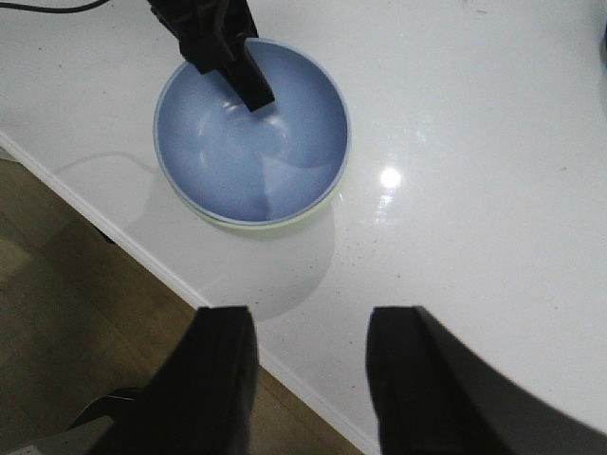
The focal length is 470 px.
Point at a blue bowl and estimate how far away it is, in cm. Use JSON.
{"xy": [260, 168], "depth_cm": 37.7}
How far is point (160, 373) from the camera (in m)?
0.082
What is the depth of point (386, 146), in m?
0.405
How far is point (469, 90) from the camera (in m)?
0.430
